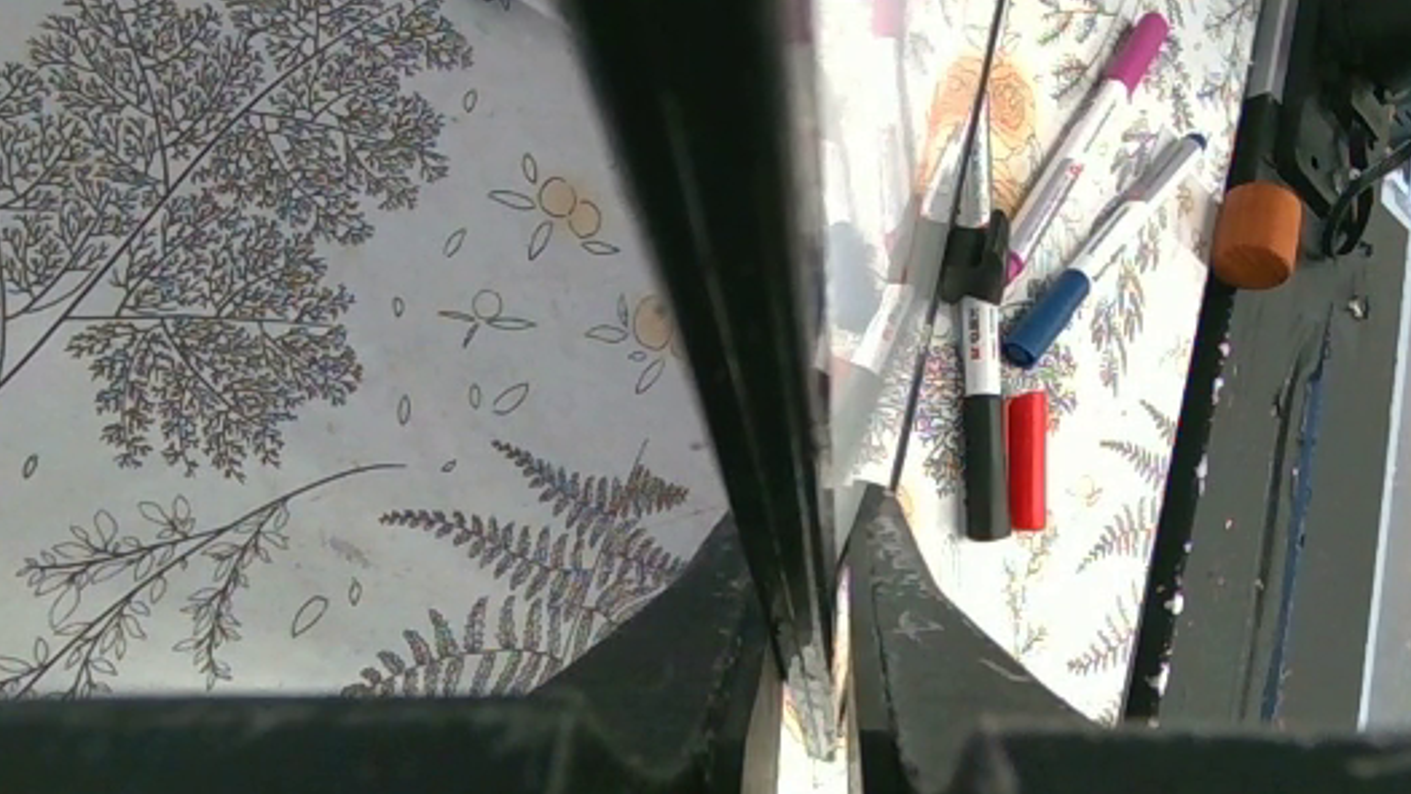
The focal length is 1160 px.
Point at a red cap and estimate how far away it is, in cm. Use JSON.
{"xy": [1028, 411], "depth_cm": 34.1}
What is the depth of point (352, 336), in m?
0.23
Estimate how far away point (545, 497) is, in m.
0.25
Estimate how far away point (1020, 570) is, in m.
0.34
